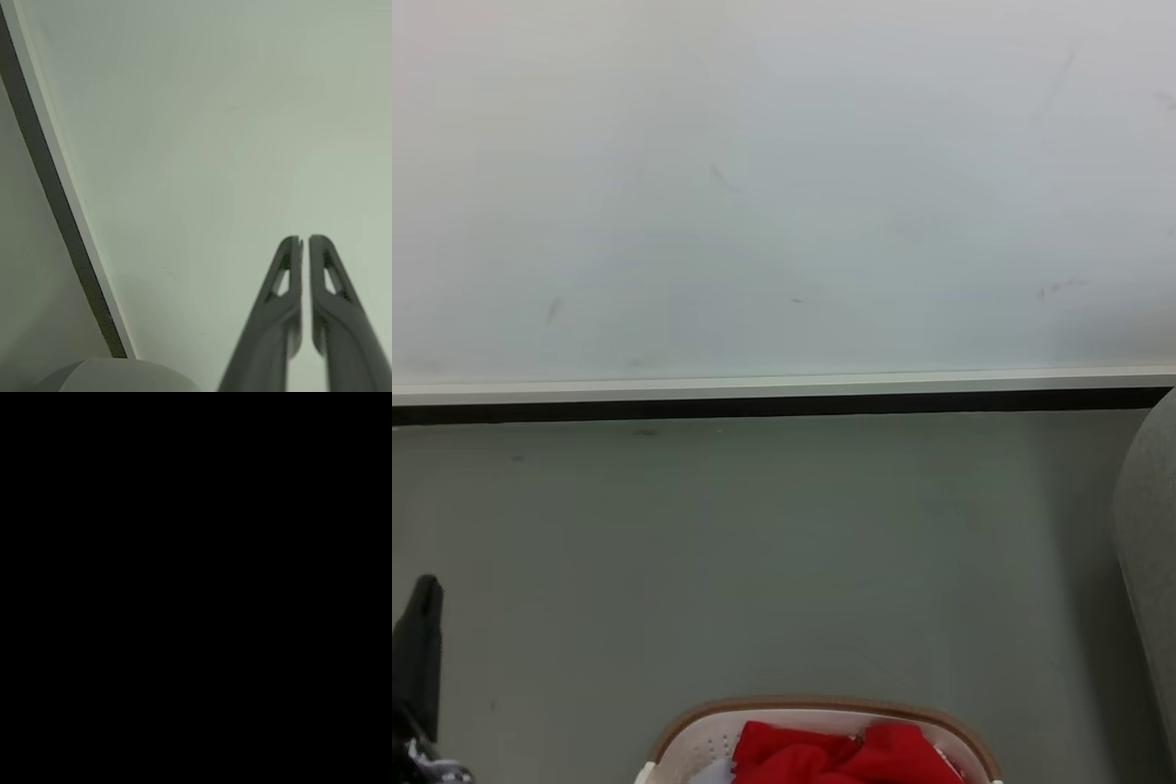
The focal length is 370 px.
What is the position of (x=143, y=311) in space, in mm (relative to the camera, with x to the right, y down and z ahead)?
(-120, 271, 905)

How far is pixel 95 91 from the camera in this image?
67.4cm

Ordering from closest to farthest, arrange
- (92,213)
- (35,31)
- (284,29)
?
(284,29) → (35,31) → (92,213)

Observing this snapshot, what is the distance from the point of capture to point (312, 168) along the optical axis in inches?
24.76

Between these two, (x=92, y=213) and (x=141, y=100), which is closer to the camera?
(x=141, y=100)

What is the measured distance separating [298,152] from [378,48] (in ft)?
0.682

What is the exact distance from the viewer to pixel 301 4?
1.708 feet

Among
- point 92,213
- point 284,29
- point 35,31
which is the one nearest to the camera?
point 284,29

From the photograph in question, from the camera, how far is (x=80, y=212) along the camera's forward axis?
0.793 meters

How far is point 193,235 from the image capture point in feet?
2.505

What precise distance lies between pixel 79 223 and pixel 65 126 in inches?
7.62

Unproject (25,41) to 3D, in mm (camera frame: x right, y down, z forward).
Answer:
(-254, -237, 656)

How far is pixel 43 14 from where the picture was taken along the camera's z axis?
2.093 feet

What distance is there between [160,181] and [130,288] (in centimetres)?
29.2

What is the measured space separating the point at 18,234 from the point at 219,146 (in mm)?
385

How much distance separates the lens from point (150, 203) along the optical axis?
75.3 centimetres

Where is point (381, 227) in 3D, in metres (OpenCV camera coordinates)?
(0.350, 0.058, 0.644)

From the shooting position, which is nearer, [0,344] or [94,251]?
[0,344]

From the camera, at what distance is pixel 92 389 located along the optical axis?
67.5 centimetres

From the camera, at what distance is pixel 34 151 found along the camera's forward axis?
75.8cm

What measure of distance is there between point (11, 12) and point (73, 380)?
0.613 m

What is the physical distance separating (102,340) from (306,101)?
2.512 feet

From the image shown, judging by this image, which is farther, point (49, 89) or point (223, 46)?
point (49, 89)
